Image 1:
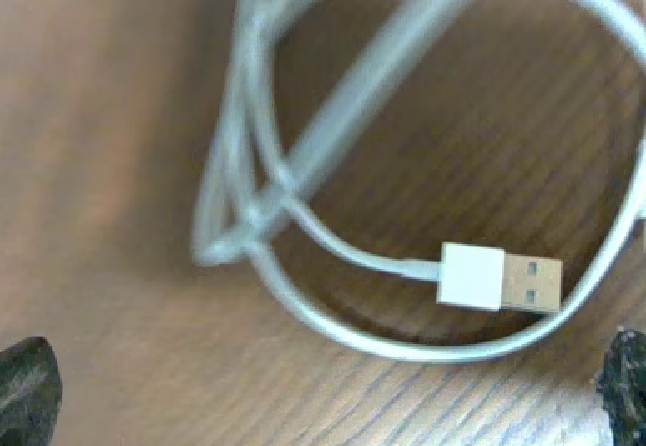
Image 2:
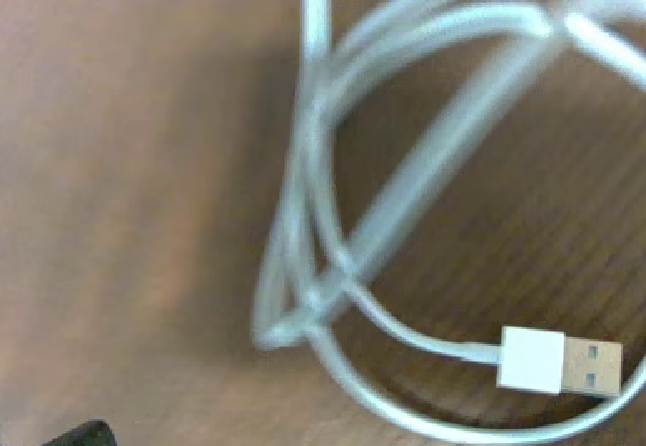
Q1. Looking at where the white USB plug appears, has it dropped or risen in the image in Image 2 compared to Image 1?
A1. dropped

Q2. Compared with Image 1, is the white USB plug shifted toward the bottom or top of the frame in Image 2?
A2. bottom

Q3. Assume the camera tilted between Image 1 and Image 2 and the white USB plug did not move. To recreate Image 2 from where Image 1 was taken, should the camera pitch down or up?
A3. up

